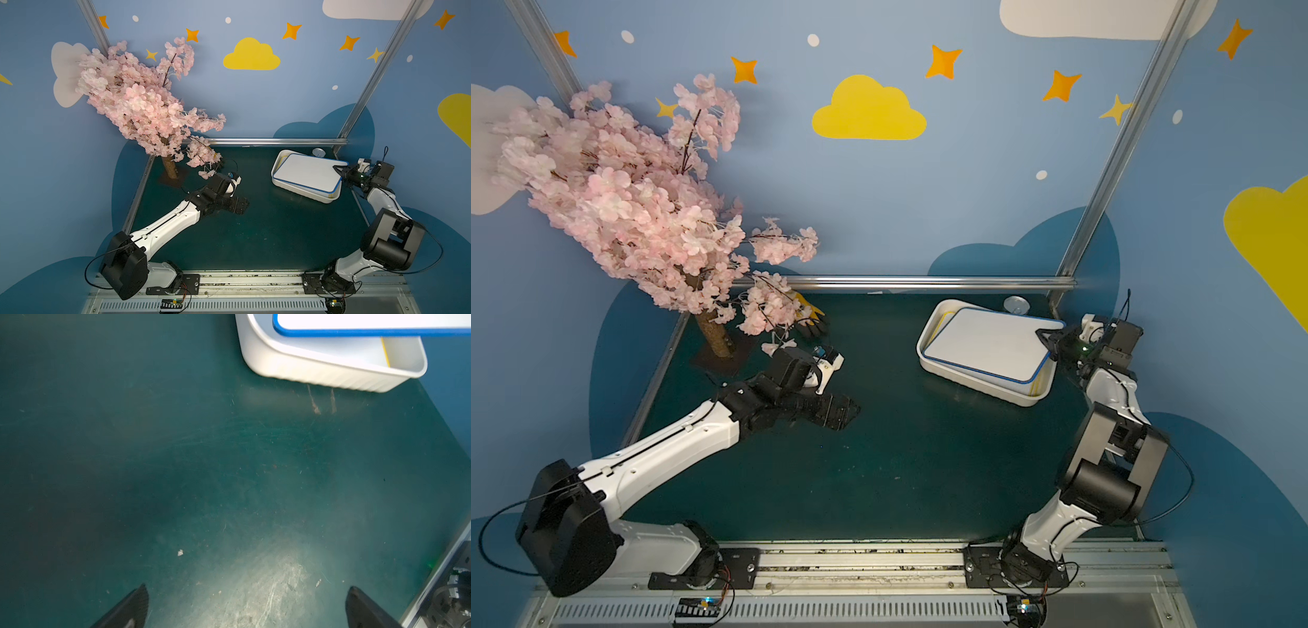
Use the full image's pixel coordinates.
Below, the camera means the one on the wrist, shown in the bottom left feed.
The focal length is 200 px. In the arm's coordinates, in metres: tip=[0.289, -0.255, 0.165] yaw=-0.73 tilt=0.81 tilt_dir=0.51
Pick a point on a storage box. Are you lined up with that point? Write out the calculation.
Storage box: pixel (318, 370)
Spot straight below the gripper: (203, 558)
Gap right in the picture ≈ 0.156 m
Gap up in the picture ≈ 0.253 m
Picture right, in the arm's axes = (cos(yaw), sin(yaw)) = (cos(-0.73), sin(-0.73)) = (0.745, -0.667)
Picture up, in the arm's axes = (-sin(yaw), cos(yaw)) = (0.667, 0.745)
Move = gap right · picture right + gap up · picture up = 0.156 · (0.745, -0.667) + 0.253 · (0.667, 0.745) = (0.285, 0.084) m
New position = tip + move = (0.289, -0.255) + (0.285, 0.084) = (0.574, -0.171) m
Length of the move = √(0.285² + 0.084²) = 0.297 m
Lined up (within 0.02 m)? 0.297 ≥ 0.02, so no
